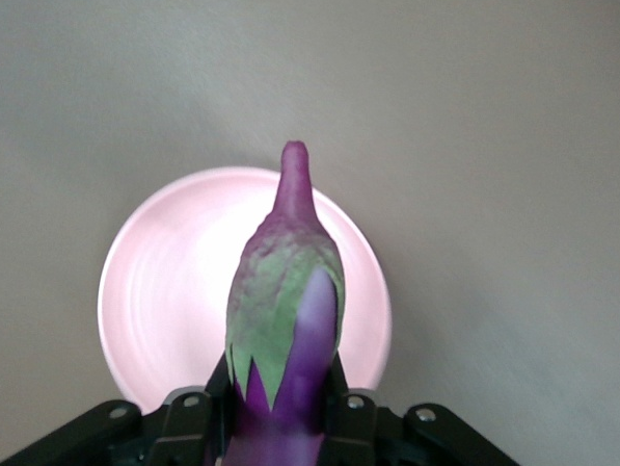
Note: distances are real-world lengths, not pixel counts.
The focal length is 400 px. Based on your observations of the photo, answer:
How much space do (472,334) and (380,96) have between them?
18.2 centimetres

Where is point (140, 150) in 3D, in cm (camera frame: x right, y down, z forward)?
(-12.2, -6.0, 28.8)

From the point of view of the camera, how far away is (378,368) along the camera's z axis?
269 mm

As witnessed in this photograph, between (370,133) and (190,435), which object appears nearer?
(190,435)

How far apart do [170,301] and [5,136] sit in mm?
172

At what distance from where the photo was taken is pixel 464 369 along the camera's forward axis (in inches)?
11.53

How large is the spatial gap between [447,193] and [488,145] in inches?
1.72

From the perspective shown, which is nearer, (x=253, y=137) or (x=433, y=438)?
(x=433, y=438)

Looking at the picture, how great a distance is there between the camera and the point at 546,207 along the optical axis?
281 millimetres

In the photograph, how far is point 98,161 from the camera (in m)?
0.291

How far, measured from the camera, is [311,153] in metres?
0.284

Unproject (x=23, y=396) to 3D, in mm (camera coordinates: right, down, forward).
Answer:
(-223, 127, 308)

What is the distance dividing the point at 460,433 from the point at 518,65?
259 millimetres

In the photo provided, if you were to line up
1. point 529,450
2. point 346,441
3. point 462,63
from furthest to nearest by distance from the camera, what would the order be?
point 529,450, point 462,63, point 346,441

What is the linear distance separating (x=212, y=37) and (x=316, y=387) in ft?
0.833

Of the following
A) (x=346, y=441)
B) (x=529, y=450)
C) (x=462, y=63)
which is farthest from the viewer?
(x=529, y=450)

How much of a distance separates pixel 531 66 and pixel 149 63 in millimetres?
265

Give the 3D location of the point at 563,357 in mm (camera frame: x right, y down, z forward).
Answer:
(183, 90, 289)

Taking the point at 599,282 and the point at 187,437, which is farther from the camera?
the point at 599,282

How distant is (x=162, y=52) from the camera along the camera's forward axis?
0.926ft

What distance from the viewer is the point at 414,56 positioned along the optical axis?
27.6 centimetres

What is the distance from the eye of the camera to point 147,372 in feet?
0.936

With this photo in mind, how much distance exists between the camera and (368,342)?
0.273 m
